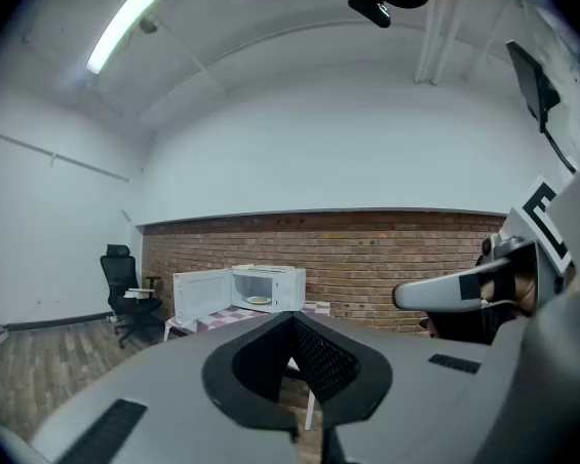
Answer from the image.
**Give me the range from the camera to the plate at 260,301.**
about 91 cm

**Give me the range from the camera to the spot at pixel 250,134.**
about 129 cm

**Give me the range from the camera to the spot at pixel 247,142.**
about 129 cm

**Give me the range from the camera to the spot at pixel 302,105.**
about 115 cm

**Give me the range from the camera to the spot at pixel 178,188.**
about 153 cm

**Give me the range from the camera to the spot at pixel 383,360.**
about 5 cm

